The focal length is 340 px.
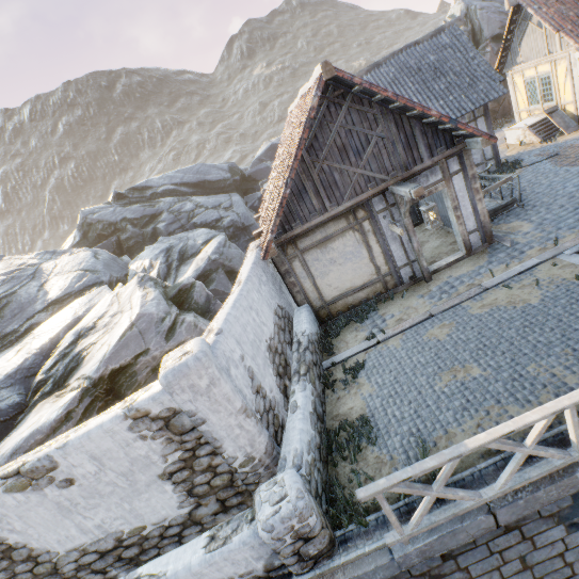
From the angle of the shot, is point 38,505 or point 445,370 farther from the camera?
point 445,370

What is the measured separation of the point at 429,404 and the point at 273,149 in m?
32.9

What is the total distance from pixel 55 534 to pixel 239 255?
13.9 metres

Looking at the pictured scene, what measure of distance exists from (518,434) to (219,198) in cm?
2338

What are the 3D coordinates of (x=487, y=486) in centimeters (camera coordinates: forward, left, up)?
(442, -261, -259)

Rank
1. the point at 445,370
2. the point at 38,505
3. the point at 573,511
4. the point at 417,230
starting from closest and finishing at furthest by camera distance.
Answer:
the point at 573,511, the point at 38,505, the point at 445,370, the point at 417,230

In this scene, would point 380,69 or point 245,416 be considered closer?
point 245,416

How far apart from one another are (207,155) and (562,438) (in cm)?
7372

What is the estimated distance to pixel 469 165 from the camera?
8726mm

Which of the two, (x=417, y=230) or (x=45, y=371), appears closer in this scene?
(x=45, y=371)

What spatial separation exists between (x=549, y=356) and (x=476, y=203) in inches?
192

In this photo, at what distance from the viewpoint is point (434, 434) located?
5.62 metres

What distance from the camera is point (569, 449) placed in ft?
14.1

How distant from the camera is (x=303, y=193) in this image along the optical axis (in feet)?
27.5

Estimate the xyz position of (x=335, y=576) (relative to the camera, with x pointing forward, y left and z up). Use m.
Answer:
(4.63, -0.63, -3.85)

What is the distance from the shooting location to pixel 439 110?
12634 millimetres

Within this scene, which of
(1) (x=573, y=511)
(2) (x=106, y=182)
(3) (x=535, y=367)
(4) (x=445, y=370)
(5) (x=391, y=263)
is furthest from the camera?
(2) (x=106, y=182)

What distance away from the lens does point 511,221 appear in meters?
10.2

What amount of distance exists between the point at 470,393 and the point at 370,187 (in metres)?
5.20

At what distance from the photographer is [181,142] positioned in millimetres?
78494

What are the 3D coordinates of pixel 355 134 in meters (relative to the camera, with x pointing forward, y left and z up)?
(7.98, -1.58, 3.69)

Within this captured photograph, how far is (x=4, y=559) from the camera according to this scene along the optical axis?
5609mm

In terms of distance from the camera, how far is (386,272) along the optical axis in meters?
9.65
